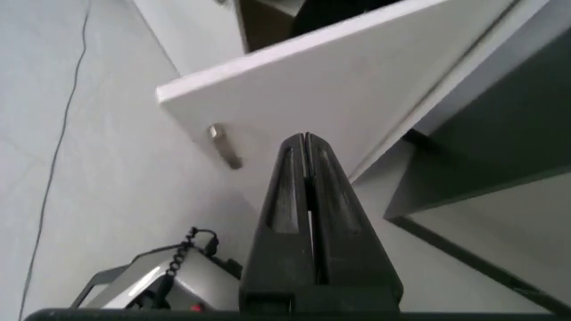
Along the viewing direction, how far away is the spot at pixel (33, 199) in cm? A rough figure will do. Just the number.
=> 105
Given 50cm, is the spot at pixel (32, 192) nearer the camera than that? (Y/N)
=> N
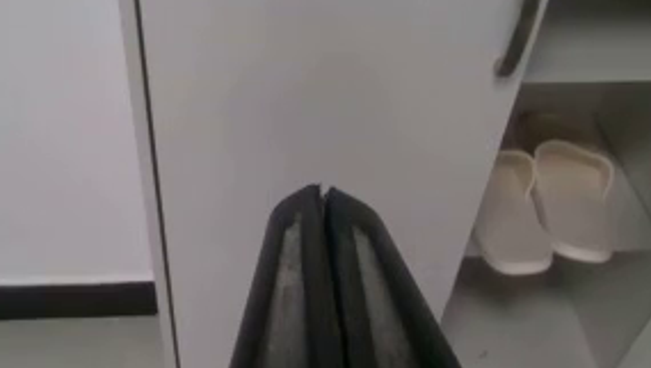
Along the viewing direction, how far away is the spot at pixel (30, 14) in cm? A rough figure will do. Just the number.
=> 74
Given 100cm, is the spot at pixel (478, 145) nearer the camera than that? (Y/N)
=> Y
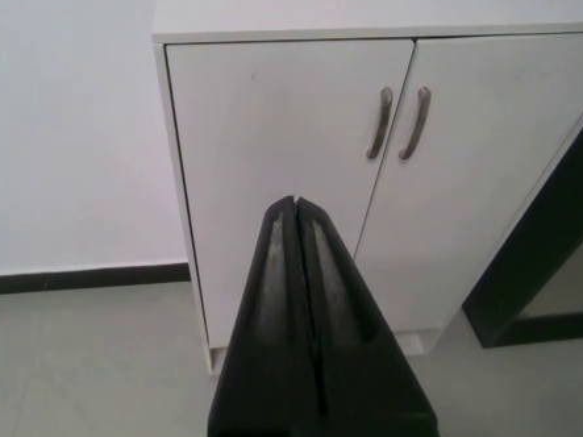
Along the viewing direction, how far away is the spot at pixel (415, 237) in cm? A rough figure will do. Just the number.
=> 69
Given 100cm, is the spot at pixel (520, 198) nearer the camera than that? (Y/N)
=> Y
